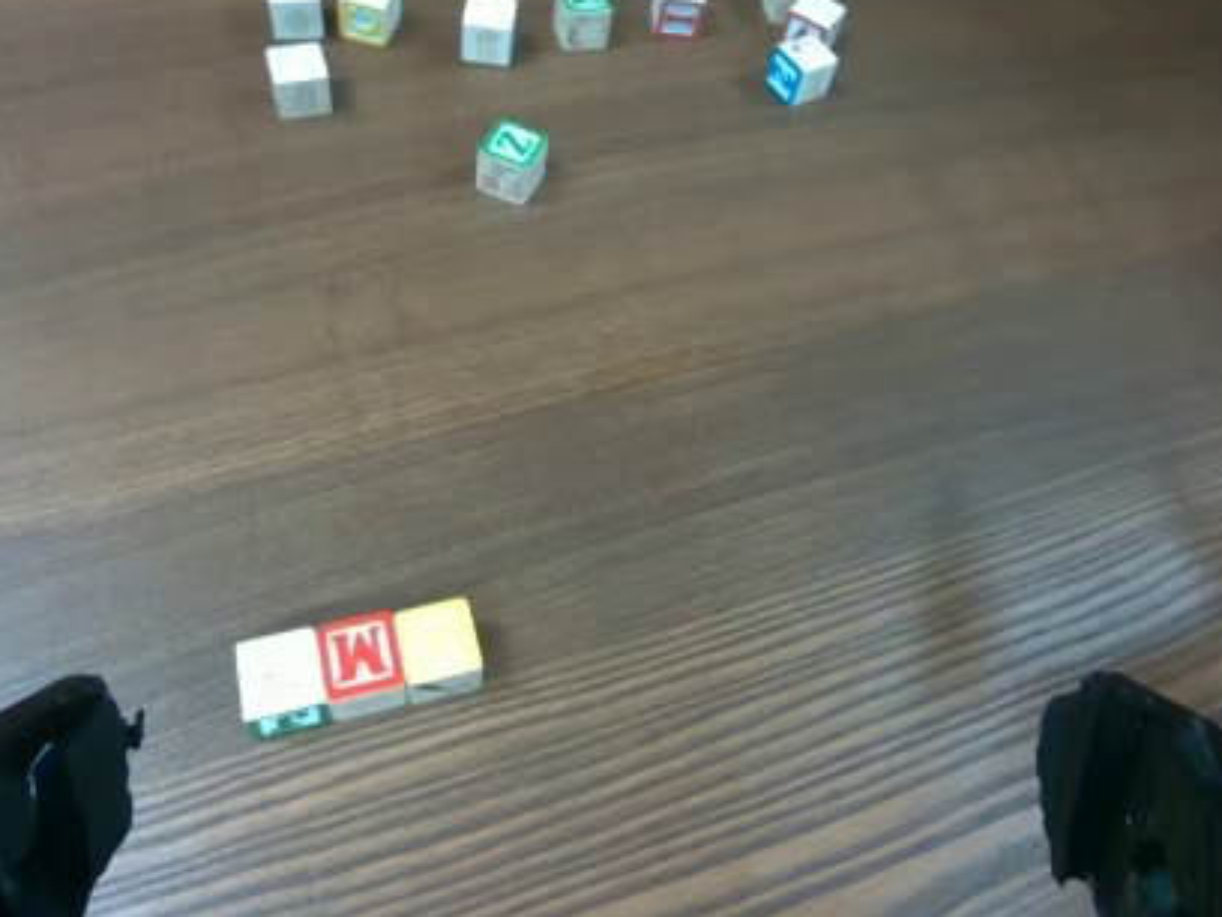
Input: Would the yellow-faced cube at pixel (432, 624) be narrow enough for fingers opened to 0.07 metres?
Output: yes
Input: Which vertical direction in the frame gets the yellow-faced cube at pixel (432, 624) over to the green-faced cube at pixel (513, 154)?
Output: up
